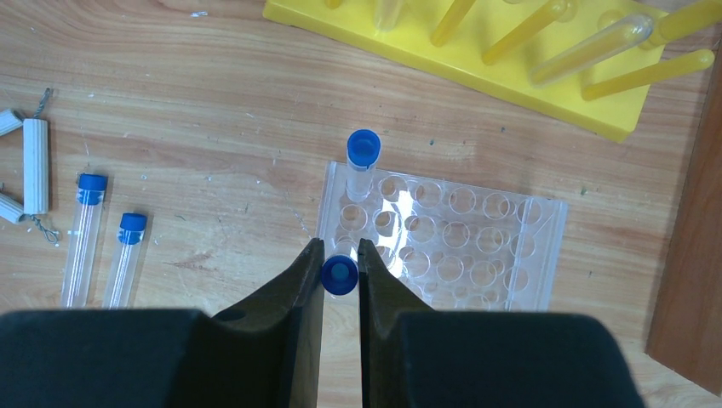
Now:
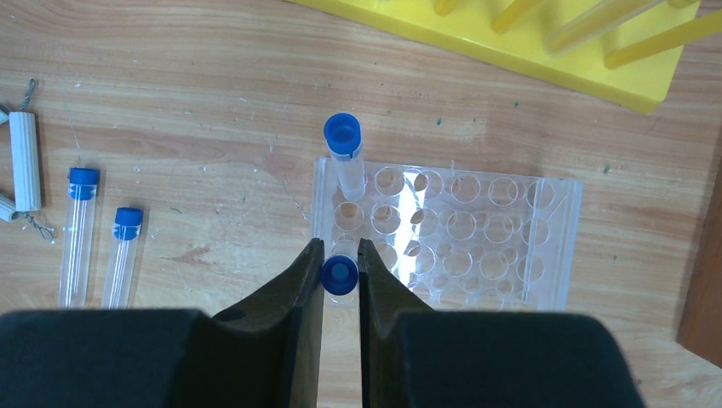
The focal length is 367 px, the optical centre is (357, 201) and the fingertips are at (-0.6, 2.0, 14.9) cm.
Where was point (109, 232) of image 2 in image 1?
[113, 236]
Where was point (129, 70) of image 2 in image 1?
[142, 84]
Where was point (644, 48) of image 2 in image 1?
[617, 84]
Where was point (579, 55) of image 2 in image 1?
[559, 88]
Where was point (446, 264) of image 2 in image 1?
[439, 270]
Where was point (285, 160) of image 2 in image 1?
[287, 173]
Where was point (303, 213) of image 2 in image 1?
[302, 224]
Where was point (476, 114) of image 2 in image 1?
[466, 136]
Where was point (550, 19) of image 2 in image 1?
[534, 55]
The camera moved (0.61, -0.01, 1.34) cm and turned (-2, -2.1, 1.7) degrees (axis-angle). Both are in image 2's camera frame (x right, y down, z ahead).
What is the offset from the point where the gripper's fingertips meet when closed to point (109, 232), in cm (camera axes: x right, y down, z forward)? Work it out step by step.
In image 1: (113, 236)
Lens distortion: small
With the camera's turn undone = (113, 236) rotated by (2, 2.1, -1.7) degrees = (134, 229)
Shift in x = 134 − 109 = 25 px
Pixels from centre = 134 − 357 = -223 px
Depth = (focal length × move right − pixels from centre × move ahead) ÷ shift = (367 × 0.61 − (-223) × 1.34) ÷ 25 = (223.87 − (-298.82)) ÷ 25 = 522.69 ÷ 25 = 20.9 cm
Right of the camera ≈ -14.3 cm
Down from the camera ≈ 1.8 cm
Offset = (right, down, depth) − fingertips = (-14.3, 1.8, 20.9) − (-0.6, 2.0, 14.9) = (-13.7, -0.2, 6.0) cm
Would closing now pinch that exact spot? no
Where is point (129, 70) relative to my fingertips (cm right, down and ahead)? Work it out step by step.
In image 1: (142, 84)
Lens distortion: small
With the camera's turn undone = (142, 84) rotated by (2, 2.1, -1.7) degrees = (154, 79)
Shift in x = 154 − 129 = 25 px
Pixels from centre = 154 − 357 = -203 px
Depth = (focal length × move right − pixels from centre × move ahead) ÷ shift = (367 × 0.61 − (-203) × 1.34) ÷ 25 = (223.87 − (-272.02)) ÷ 25 = 495.89 ÷ 25 = 19.8 cm
Right of the camera ≈ -12.4 cm
Down from the camera ≈ -7.2 cm
Offset = (right, down, depth) − fingertips = (-12.4, -7.2, 19.8) − (-0.6, 2.0, 14.9) = (-11.8, -9.2, 4.9) cm
Would closing now pinch that exact spot? no
